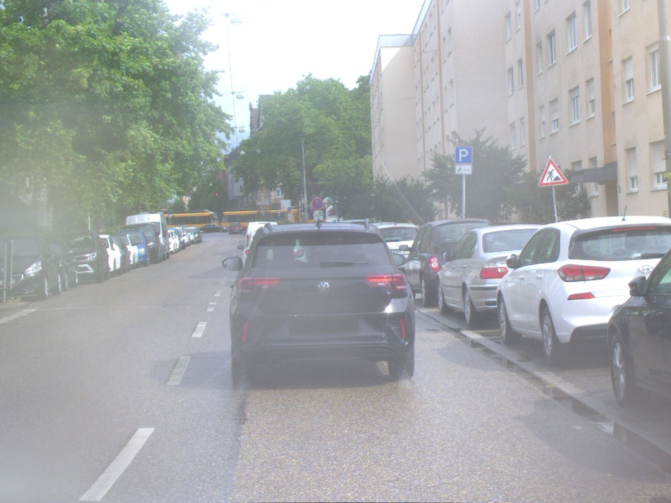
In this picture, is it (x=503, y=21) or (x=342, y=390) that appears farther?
(x=503, y=21)

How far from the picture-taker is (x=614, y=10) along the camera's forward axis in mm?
48416

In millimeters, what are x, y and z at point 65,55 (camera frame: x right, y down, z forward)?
(-8424, -6051, 44806)

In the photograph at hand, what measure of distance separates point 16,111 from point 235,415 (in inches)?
1362

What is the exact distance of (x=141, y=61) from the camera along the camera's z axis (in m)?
43.5

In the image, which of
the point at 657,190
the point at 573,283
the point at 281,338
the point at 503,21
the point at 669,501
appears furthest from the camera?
the point at 503,21

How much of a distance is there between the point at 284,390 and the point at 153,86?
30.9 m

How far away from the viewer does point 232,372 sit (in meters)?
12.9

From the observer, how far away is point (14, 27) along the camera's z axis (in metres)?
44.5

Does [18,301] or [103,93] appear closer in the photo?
[18,301]

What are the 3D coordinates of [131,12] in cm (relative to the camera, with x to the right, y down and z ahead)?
(-726, -843, 5107)

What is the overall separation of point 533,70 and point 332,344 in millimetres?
58485

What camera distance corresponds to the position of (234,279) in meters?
12.9

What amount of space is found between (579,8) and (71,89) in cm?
2098

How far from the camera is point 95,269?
42.0 meters

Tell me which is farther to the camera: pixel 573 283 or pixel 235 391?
pixel 573 283

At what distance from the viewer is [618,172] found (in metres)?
46.3

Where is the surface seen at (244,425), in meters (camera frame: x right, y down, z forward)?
(-0.81, 1.54, 12.77)

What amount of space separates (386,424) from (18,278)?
21736 mm

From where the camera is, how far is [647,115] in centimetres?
4346

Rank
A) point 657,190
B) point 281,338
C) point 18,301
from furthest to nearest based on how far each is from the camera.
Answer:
1. point 657,190
2. point 18,301
3. point 281,338

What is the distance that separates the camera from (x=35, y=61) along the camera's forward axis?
159 ft

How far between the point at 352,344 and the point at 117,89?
3123cm
